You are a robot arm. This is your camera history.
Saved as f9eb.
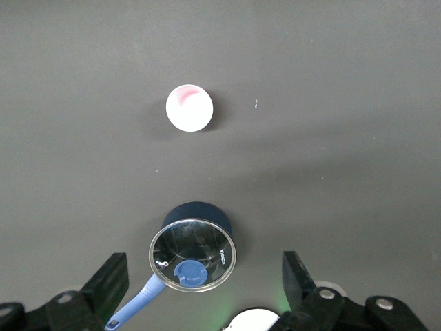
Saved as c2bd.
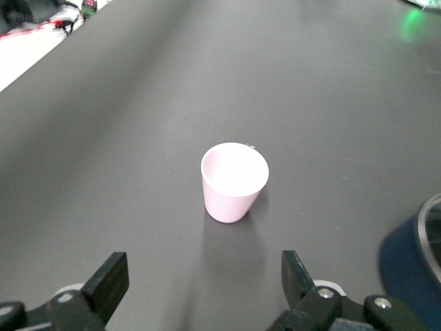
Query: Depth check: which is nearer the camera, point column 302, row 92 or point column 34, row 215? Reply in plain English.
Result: That's point column 34, row 215.
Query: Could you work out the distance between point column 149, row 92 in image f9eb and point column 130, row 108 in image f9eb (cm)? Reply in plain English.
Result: About 4.9 cm apart.
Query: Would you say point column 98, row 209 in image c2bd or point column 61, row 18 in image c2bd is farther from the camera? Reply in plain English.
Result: Point column 61, row 18 in image c2bd is more distant.
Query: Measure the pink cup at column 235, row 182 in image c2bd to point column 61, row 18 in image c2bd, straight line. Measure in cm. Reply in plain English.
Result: Approximately 57.4 cm.
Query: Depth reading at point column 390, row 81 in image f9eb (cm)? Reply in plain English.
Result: 50.1 cm.
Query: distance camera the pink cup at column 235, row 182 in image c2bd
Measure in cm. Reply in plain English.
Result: That's 34.7 cm.
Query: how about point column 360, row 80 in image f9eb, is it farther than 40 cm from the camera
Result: Yes
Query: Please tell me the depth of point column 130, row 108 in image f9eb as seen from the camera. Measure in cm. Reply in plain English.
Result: I'd estimate 50.8 cm.
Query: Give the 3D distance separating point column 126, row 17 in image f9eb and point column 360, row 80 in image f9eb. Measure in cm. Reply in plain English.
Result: That's roughly 43.8 cm.
